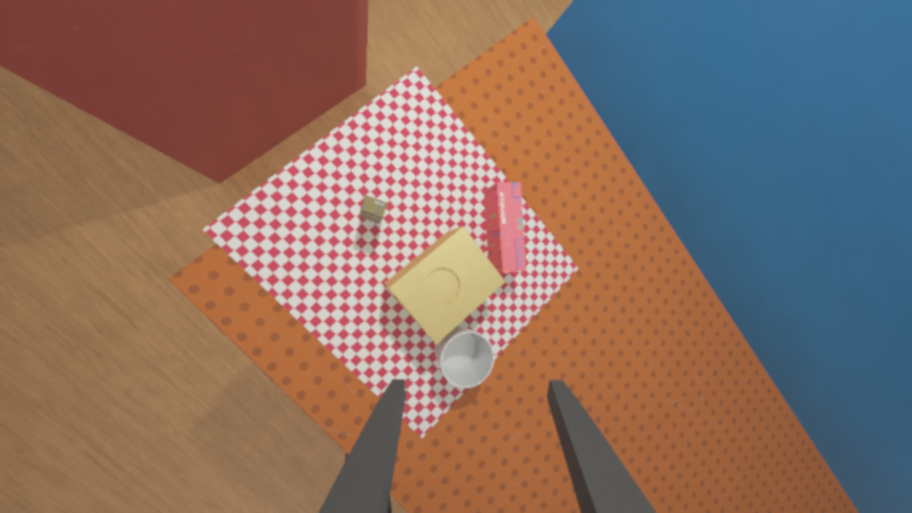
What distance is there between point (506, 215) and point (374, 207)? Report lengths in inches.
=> Roughly 5.8 inches.
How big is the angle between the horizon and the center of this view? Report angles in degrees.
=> Roughly 74°.
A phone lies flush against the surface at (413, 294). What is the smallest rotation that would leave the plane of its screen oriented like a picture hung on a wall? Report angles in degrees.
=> Roughly 90°.
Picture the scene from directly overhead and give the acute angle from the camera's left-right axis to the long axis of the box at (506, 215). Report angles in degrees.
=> Roughly 86°.
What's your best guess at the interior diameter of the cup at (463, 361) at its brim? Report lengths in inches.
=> Roughly 2.3 inches.
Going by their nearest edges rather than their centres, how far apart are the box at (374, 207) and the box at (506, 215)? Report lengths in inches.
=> Roughly 4.9 inches.
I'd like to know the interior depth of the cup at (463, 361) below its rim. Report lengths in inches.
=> Roughly 1.9 inches.
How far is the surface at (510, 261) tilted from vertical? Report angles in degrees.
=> Roughly 89°.
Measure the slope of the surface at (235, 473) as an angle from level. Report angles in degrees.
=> Roughly 0°.
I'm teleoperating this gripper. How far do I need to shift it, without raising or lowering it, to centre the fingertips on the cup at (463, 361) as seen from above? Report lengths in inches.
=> Roughly 3.1 inches.
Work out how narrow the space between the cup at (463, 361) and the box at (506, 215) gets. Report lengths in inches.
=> Roughly 2.8 inches.
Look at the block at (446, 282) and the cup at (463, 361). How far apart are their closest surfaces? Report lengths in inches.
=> Roughly 0.4 inches.
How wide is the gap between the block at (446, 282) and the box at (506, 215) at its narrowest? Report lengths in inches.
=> Roughly 0.4 inches.
